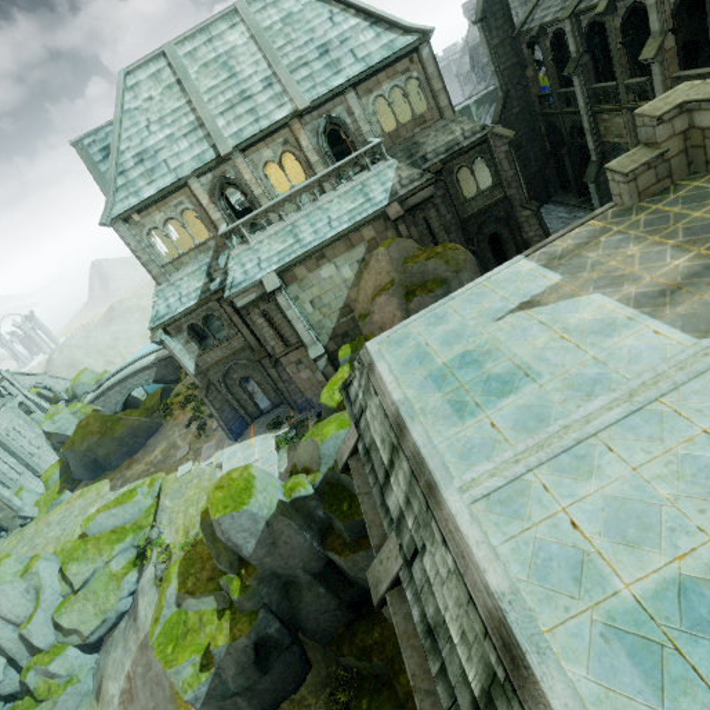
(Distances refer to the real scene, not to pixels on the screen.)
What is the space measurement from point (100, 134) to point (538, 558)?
35130mm

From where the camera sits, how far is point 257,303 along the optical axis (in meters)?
22.3

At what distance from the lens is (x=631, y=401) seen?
6.21 meters

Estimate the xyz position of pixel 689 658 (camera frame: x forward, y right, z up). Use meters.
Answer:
(4.09, 2.96, -2.65)

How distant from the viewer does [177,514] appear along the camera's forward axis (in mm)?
25263

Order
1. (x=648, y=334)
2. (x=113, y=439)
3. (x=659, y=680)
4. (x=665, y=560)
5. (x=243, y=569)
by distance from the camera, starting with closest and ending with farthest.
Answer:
1. (x=659, y=680)
2. (x=665, y=560)
3. (x=648, y=334)
4. (x=243, y=569)
5. (x=113, y=439)

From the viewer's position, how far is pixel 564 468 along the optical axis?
6.00 meters

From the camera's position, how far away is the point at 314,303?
22.9 meters

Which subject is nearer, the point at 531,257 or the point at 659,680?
the point at 659,680

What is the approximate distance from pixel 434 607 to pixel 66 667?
2886 centimetres

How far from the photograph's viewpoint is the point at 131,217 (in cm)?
2230

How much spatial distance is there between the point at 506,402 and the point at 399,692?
13.6 m

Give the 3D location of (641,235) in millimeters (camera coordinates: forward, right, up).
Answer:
(9040, 5993, 2529)

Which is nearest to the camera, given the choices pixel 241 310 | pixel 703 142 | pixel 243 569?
pixel 703 142

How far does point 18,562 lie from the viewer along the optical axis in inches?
1006

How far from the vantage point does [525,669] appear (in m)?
4.66

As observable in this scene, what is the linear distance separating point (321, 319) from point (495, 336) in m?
15.4

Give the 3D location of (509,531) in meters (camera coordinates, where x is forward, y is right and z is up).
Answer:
(5.73, 1.94, -2.18)

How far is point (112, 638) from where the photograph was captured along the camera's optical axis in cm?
2631

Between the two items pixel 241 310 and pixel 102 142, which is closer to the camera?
pixel 241 310

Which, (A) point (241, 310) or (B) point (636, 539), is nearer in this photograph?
(B) point (636, 539)

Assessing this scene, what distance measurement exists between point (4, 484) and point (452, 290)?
3989 cm

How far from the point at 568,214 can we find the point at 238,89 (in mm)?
23836
